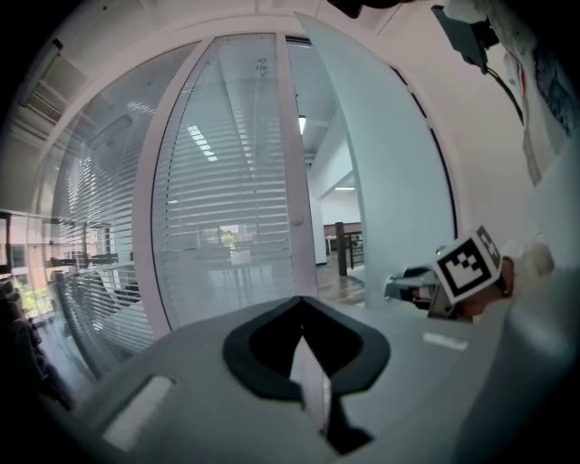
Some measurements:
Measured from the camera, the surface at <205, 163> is 0.30 m away.
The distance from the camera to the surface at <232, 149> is 0.31 m.
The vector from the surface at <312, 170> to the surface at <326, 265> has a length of 2.83 m.
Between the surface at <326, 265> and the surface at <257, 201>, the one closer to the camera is the surface at <257, 201>.
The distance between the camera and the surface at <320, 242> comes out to 3.83 m.
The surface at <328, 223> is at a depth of 3.81 m.
